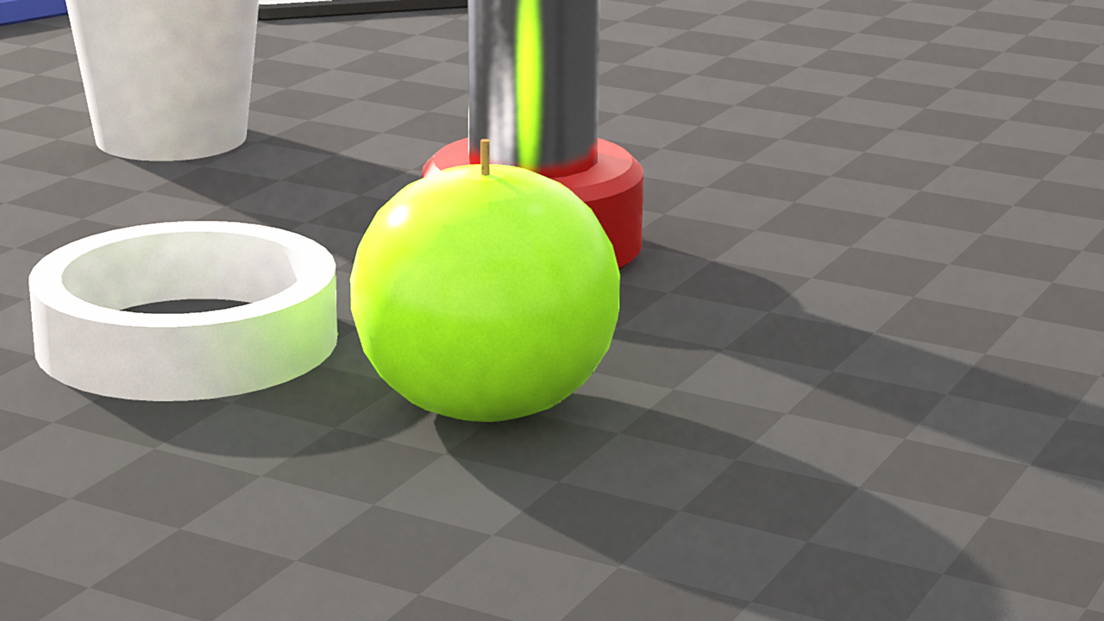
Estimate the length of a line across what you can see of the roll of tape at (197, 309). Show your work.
Actual size ≈ 9.2 cm
Edge pixels: (33, 320), (335, 301)
Apparent size = √((335 - 33)² + (320 - 301)²) = 303 px
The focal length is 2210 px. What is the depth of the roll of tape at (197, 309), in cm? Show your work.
Distance from the camera = focal length × actual size / apparent size = 2210 × 9.2 / 303 = 67.1 cm
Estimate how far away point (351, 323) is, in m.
0.72
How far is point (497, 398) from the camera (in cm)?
62.3
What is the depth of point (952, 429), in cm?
64.8
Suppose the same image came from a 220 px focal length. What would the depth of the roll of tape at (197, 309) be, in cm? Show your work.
Distance from the camera = focal length × actual size / apparent size = 220 × 9.2 / 303 = 6.7 cm
